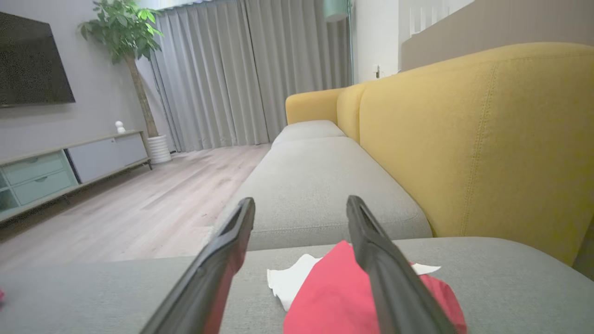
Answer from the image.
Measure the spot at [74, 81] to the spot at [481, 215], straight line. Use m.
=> 3.367 m
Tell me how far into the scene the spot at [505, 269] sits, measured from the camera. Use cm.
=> 30.5 cm
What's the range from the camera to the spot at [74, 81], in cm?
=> 222.1 cm
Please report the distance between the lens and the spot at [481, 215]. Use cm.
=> 45.8 cm
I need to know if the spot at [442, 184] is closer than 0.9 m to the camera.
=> yes
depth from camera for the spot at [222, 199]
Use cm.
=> 165.8 cm
